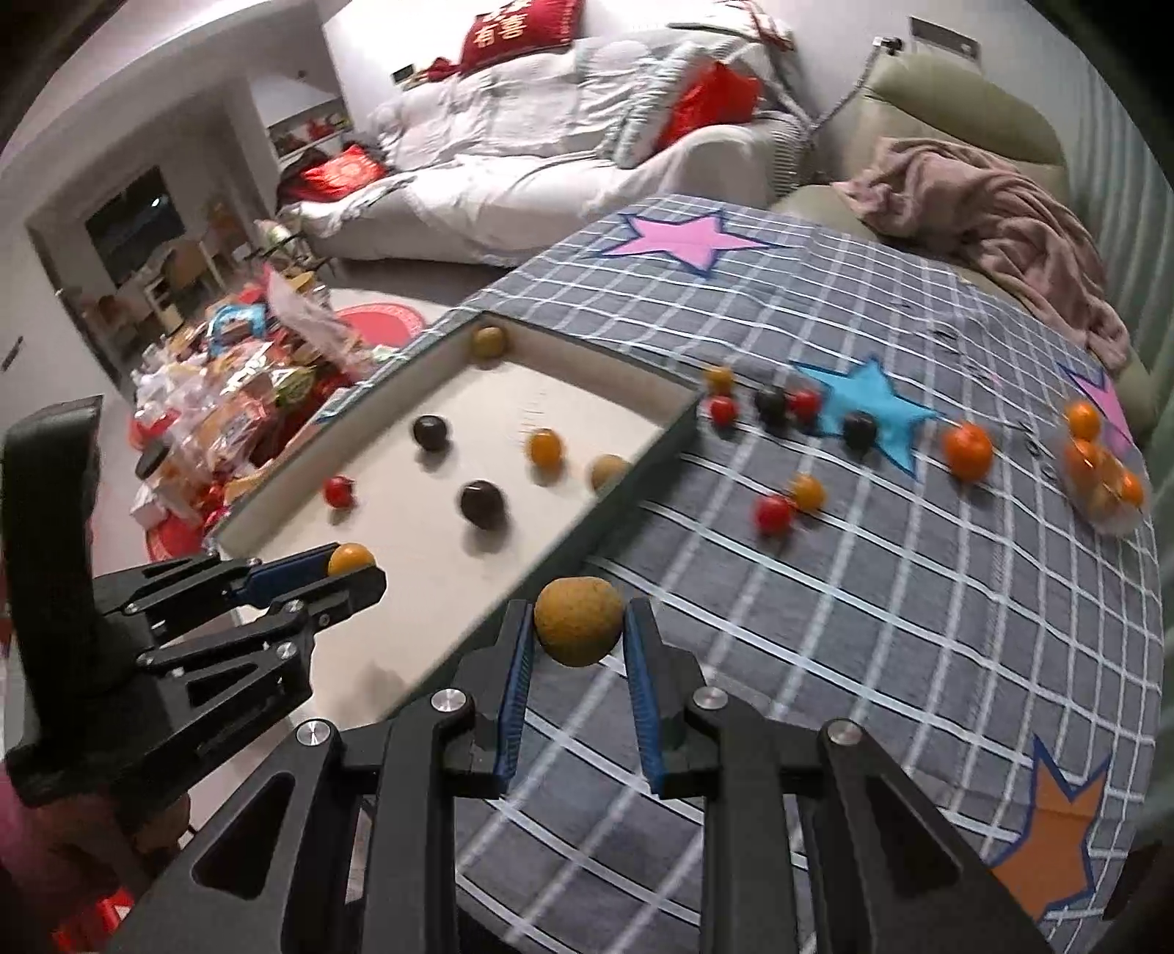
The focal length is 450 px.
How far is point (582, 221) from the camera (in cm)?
104.1
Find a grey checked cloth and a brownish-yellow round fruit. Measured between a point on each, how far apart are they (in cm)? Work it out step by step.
Grey checked cloth: at (844, 661), depth ≈ 18.0 cm
Brownish-yellow round fruit: at (580, 621), depth ≈ 10.6 cm
Difference in the image plane ≈ 13.7 cm
Depth difference = 18.0 - 10.6 = 7.4 cm
Straight-line distance = sqrt(difference in the image plane^2 + depth difference^2) = sqrt(13.7^2 + 7.4^2) = 15.6 cm
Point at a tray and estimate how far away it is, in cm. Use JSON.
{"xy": [441, 624], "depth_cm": 22.3}
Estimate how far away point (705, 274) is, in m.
0.404
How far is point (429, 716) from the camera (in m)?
0.071
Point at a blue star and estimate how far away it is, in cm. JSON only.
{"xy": [873, 406], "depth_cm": 26.1}
